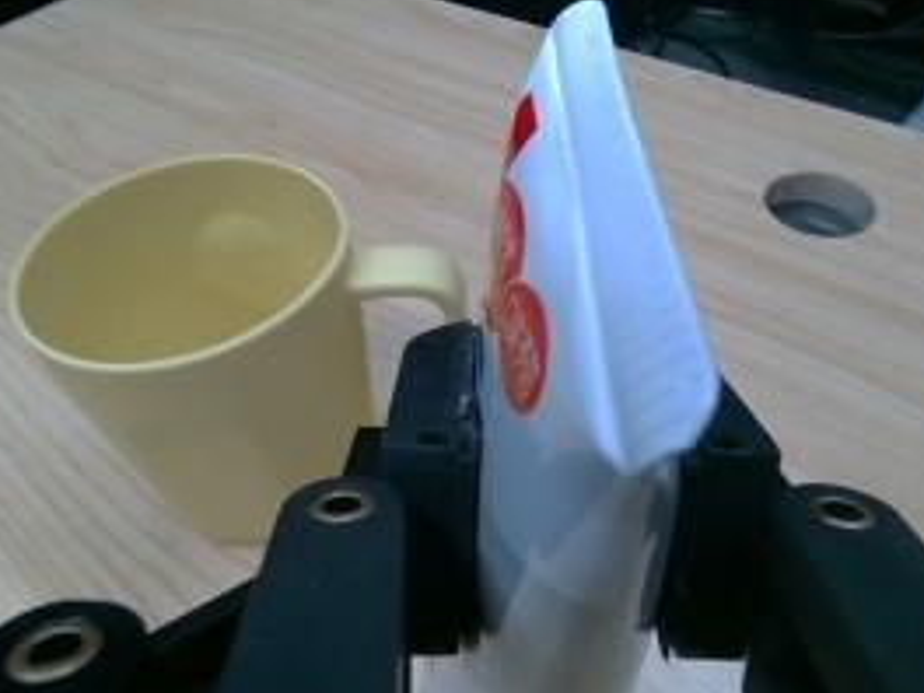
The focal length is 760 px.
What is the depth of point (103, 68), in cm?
48.2
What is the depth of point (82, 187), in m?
0.395
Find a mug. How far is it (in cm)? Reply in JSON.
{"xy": [194, 281], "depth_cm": 24.9}
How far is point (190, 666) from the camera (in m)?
0.065
